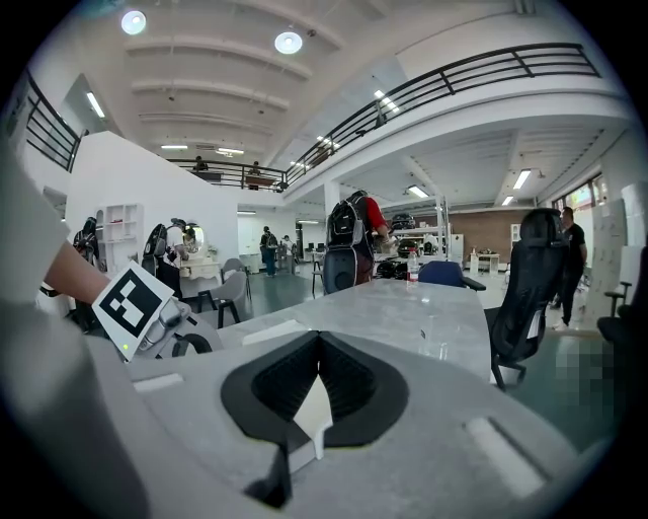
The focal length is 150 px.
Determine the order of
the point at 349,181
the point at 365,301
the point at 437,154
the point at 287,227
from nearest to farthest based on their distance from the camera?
1. the point at 365,301
2. the point at 437,154
3. the point at 349,181
4. the point at 287,227

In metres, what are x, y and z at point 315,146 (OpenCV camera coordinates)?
(-0.179, -2.999, 3.624)

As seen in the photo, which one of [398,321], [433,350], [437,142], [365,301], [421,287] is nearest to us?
[433,350]

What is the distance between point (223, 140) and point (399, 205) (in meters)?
7.456

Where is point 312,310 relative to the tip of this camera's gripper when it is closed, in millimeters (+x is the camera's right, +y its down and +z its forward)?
(-33, 166, 499)

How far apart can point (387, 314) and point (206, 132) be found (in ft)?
26.461

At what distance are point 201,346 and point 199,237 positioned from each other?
123.92 inches

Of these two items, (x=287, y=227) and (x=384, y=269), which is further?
(x=287, y=227)

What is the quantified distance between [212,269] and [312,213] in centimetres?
389.1

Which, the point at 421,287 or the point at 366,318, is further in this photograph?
the point at 421,287

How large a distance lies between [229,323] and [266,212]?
192.09 inches

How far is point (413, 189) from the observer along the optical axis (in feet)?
10.218

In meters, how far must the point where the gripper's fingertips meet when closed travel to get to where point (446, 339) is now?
0.446

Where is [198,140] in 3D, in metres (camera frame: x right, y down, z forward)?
(-5.155, -4.892, 4.417)

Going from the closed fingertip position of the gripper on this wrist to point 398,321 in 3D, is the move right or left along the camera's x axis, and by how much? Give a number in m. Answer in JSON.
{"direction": "right", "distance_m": 0.266}

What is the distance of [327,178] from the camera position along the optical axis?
3.145m

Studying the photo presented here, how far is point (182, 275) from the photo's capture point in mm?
2046

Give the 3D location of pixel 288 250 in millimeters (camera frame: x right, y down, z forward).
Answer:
(-1254, -229, 5562)

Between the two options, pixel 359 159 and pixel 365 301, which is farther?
pixel 359 159

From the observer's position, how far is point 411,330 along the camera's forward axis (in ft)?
1.308

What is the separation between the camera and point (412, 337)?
14.49 inches

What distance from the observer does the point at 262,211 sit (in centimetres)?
514.3

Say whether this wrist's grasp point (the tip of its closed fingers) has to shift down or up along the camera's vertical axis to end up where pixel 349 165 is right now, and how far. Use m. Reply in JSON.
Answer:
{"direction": "up", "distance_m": 1.768}

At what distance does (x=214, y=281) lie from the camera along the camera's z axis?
243.2 cm

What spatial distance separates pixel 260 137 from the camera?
543.7cm

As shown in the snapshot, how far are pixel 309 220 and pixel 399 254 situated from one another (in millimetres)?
3957

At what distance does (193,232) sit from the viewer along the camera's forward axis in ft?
7.751
